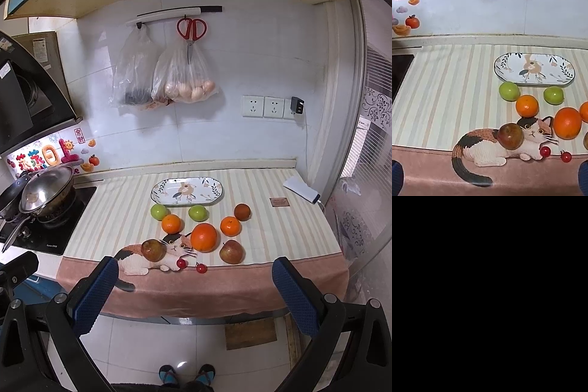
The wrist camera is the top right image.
Measured end to end, the oval patterned plate at (533,69) is approximately 28.7 cm.
The camera sees the oval patterned plate at (533,69) at a depth of 73.4 cm.
